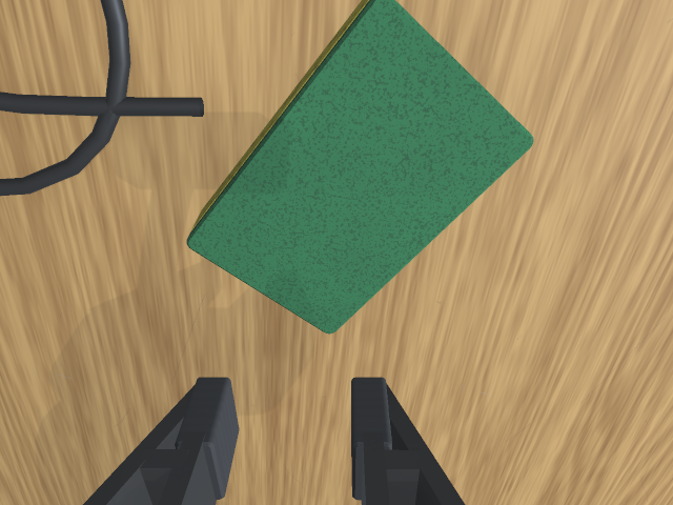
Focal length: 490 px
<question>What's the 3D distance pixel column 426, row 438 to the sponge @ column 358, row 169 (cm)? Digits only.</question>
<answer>18.6</answer>
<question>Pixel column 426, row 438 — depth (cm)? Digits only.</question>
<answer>28.9</answer>
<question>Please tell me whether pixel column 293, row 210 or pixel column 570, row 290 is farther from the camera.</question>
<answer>pixel column 570, row 290</answer>
